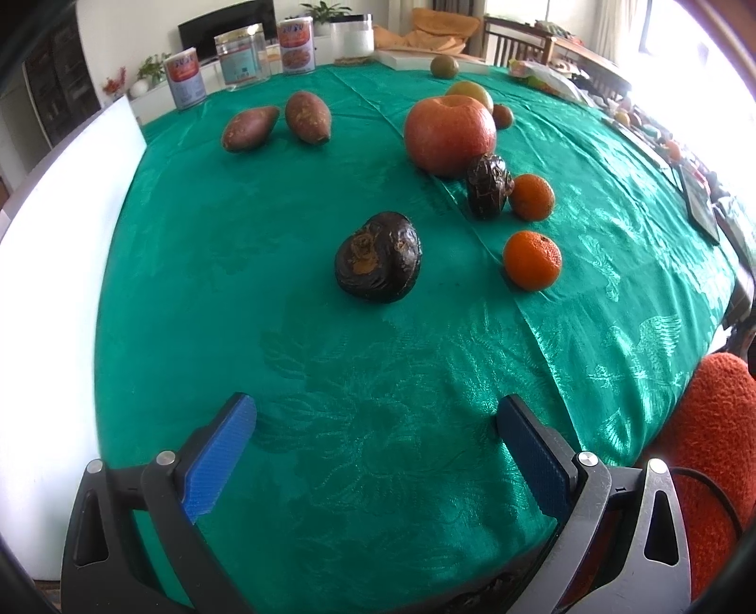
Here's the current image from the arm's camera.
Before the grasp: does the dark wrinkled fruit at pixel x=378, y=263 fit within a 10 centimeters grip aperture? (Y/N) Y
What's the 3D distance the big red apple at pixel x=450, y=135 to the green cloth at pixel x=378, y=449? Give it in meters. 0.178
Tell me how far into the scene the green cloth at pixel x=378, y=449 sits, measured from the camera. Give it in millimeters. 105
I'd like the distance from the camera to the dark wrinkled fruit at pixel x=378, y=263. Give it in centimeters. 12.2
